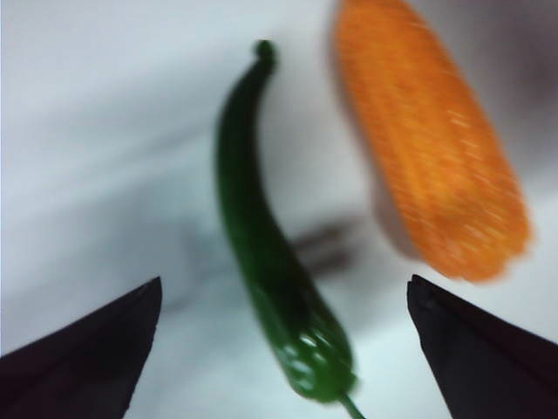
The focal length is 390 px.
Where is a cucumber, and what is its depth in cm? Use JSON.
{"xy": [270, 253], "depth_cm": 15.8}
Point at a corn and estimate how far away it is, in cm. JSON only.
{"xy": [432, 149], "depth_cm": 15.5}
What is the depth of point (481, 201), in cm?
15.2
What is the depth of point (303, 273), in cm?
16.3
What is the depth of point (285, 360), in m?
0.149
